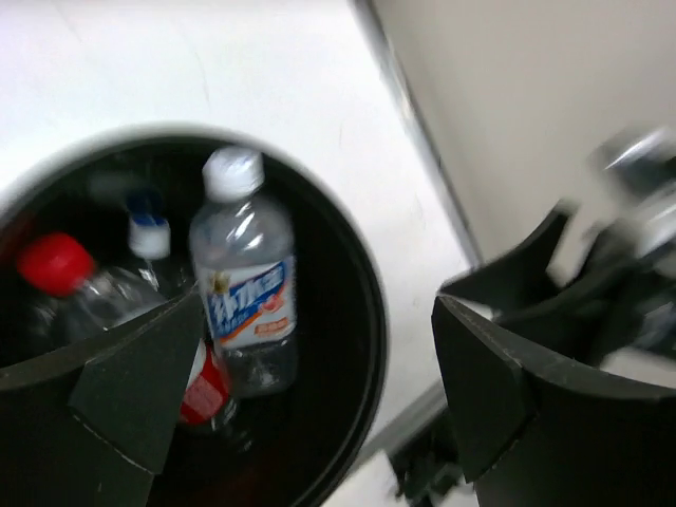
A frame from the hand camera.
> What's the camera-distance offset of pixel (79,74) beyond pixel (653,314)?
(A) 125 millimeters
(B) 216 millimeters
(C) 72 millimeters
B
> I want to know how far pixel (211,430) is from the camera.
(A) 350 millimeters
(B) 1638 millimeters
(C) 757 millimeters
A
> So which is further, pixel (527,419) or pixel (55,192)?
(A) pixel (55,192)
(B) pixel (527,419)
A
